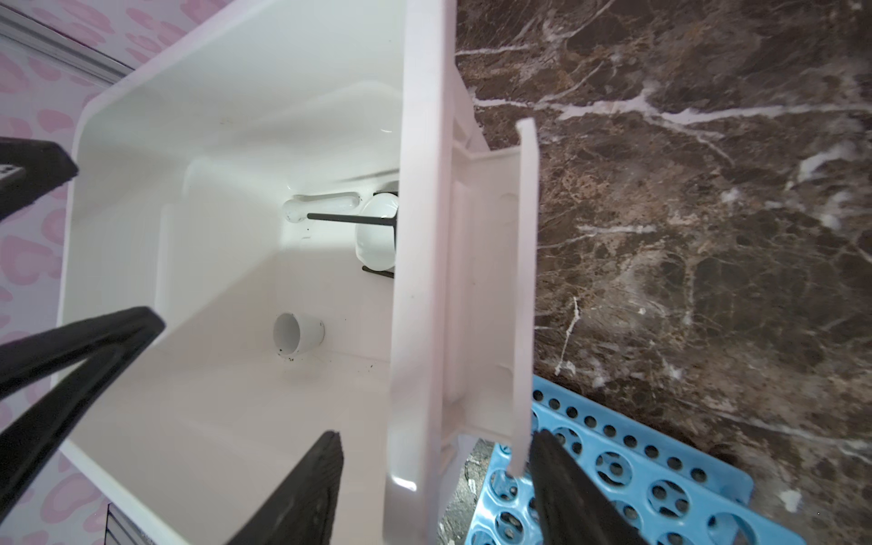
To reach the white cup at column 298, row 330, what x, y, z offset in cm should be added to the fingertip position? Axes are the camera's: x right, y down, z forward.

[-13.1, 0.2, 20.5]

